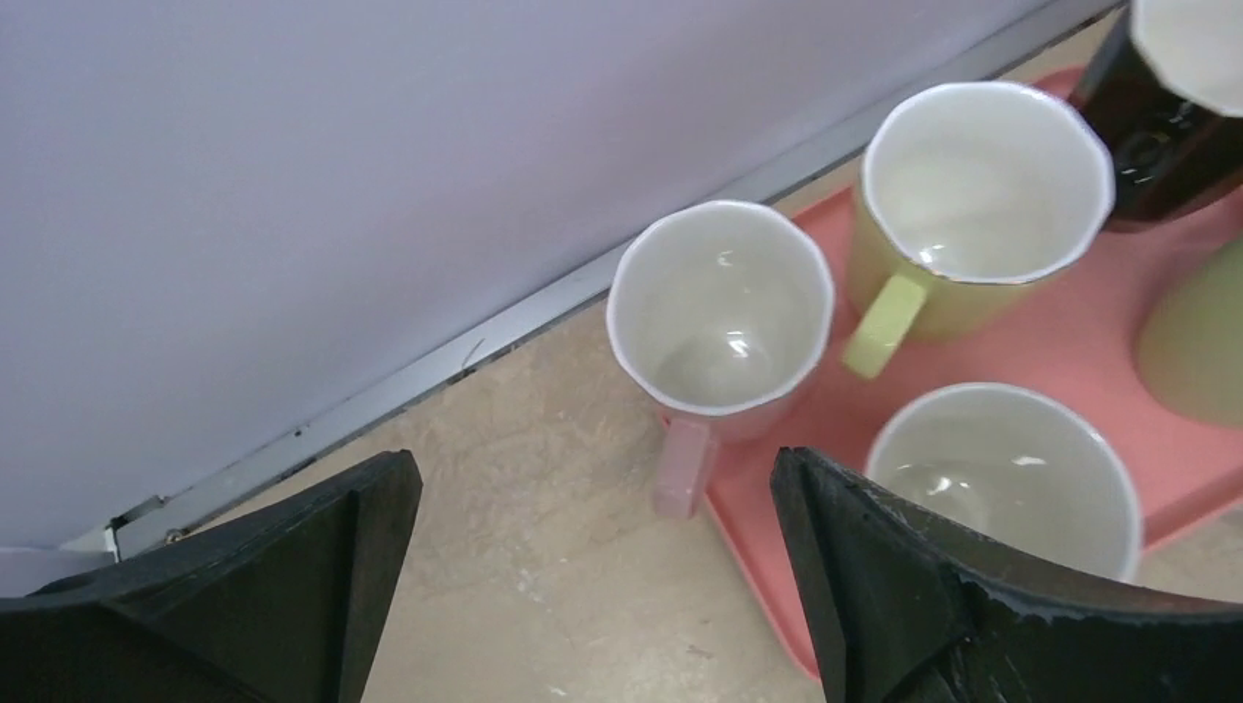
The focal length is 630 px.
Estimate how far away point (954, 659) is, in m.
0.070
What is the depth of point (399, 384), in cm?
38.0
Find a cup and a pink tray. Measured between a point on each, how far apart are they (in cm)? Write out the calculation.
Cup: pixel (985, 176), depth ≈ 26.3 cm
Pink tray: pixel (1054, 347), depth ≈ 30.8 cm
Difference in the image plane ≈ 9.3 cm
Depth difference = 30.8 − 26.3 = 4.5 cm
Distance = √(difference in the image plane² + depth difference²) = √(9.3² + 4.5²) = 10.3 cm
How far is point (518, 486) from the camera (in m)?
0.341
